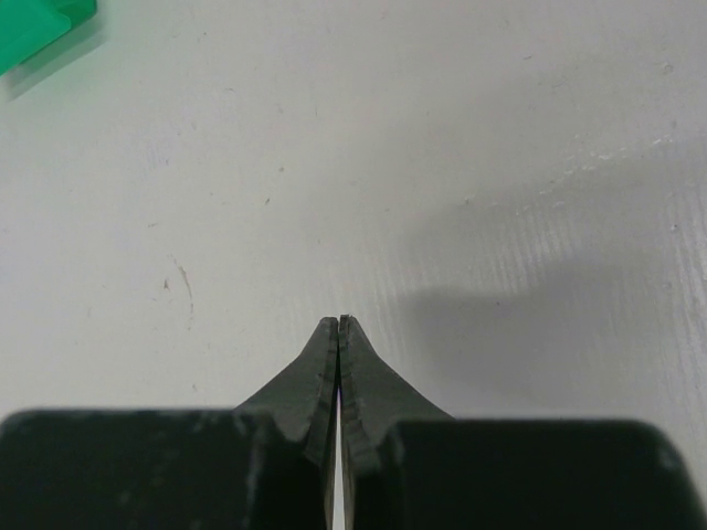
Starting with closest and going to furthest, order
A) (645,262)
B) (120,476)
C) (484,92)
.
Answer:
(120,476)
(645,262)
(484,92)

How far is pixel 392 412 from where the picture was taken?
7.7 centimetres

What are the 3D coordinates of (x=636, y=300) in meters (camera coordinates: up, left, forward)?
(-0.012, -0.094, 0.159)

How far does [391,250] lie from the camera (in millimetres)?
202

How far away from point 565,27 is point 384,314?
0.414 feet

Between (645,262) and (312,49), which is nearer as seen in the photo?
(645,262)

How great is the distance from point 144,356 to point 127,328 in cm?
2.2

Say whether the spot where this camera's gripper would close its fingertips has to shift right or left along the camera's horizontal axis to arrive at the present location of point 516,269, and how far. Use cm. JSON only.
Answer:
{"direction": "right", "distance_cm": 6.4}

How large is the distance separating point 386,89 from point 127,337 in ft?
0.690

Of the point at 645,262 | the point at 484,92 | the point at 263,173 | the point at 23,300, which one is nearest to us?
the point at 645,262

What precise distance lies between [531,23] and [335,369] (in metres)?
0.148

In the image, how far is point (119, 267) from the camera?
290mm

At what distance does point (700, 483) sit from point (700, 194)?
9.1cm

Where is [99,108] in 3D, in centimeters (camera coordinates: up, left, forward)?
(9.9, 16.1, 29.7)

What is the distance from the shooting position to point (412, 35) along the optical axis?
196 millimetres

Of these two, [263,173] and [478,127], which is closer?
[478,127]

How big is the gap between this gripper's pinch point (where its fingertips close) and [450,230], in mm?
67

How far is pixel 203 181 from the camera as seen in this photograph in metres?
0.254

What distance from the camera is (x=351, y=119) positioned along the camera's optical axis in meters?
0.210

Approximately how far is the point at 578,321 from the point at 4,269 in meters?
0.396

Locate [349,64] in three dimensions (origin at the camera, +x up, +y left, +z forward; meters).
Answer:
(0.088, 0.002, 0.210)

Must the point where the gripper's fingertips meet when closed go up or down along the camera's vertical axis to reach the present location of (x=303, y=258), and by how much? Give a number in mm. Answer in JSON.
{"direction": "up", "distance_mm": 22}

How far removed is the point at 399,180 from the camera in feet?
0.655

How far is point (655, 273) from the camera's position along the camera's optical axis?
6.14 inches

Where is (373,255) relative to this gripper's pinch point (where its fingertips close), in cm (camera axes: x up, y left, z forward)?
(2.3, -1.3, 5.6)

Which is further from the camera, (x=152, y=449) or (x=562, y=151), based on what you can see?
(x=562, y=151)

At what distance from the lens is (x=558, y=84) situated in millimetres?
170
